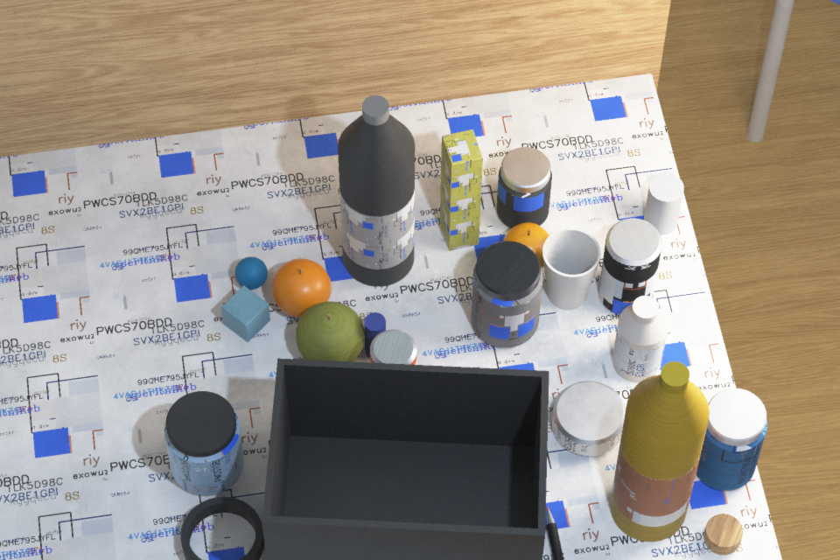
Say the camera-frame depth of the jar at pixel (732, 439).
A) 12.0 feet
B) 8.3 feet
B
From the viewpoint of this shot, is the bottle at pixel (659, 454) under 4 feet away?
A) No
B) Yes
A
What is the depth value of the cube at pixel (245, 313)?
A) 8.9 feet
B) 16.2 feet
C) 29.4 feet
A
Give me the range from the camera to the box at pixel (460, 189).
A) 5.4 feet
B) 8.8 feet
B
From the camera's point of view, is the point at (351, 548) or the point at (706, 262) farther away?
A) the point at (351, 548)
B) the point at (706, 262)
B
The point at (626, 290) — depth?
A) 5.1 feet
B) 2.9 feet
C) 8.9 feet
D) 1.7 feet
C
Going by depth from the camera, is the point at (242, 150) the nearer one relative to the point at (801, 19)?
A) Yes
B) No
A
